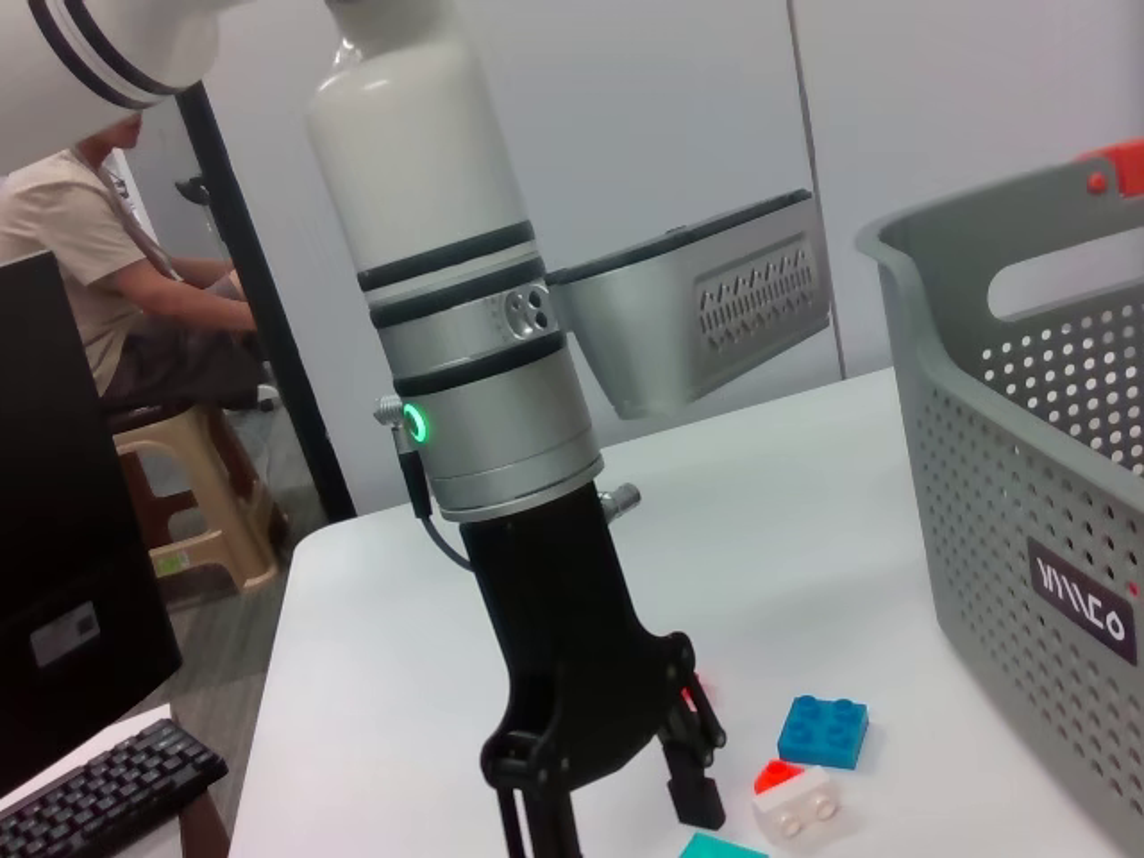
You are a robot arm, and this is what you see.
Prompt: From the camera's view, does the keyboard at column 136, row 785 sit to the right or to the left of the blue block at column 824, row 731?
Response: Left

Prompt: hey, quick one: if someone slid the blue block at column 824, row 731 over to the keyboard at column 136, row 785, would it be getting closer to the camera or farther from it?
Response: Farther

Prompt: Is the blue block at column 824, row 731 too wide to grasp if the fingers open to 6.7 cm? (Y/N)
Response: N

